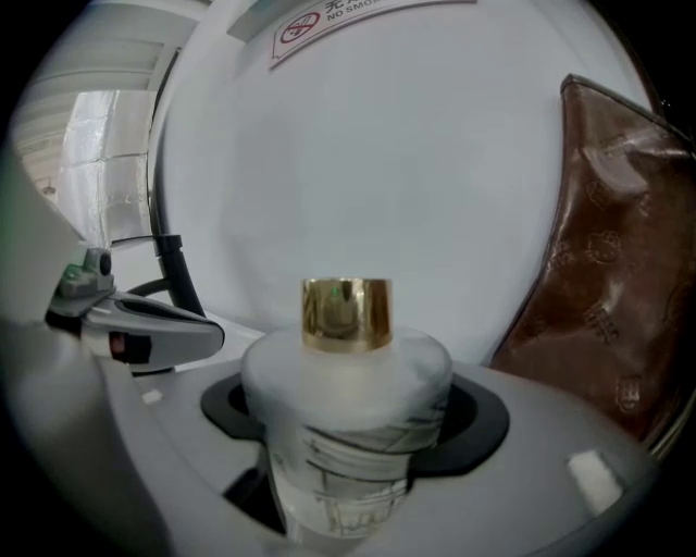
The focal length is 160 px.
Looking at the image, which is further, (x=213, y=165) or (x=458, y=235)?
(x=213, y=165)

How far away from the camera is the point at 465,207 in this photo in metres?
0.09

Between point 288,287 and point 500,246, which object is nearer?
point 500,246

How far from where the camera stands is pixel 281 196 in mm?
154

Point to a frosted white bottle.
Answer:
(345, 434)

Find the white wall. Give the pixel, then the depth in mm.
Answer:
[434, 163], 94 mm

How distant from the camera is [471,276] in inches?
4.13

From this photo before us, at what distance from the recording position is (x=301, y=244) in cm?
16.0

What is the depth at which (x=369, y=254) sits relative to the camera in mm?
134

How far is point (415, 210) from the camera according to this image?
109 mm

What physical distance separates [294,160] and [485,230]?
174 millimetres

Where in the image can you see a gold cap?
[345,313]

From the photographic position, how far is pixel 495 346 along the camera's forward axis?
10.7 cm

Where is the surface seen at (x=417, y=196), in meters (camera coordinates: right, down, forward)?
(0.047, -0.057, 0.106)

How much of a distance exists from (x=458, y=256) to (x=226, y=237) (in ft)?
0.98

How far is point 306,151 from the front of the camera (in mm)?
129

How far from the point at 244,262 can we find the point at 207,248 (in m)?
0.14

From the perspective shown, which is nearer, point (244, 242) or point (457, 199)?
point (457, 199)

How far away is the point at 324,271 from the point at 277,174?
115 millimetres

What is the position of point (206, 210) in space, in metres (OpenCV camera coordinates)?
(-0.265, -0.120, 0.232)
